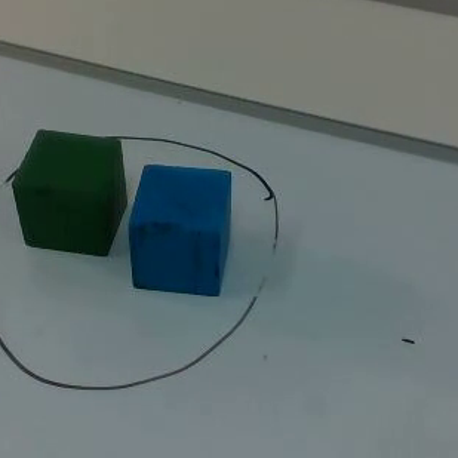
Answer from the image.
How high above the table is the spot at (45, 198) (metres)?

0.046 m

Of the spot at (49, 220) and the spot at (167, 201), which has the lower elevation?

the spot at (49, 220)

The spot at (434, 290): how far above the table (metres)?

0.000 m

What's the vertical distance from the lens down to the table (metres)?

0.375 m

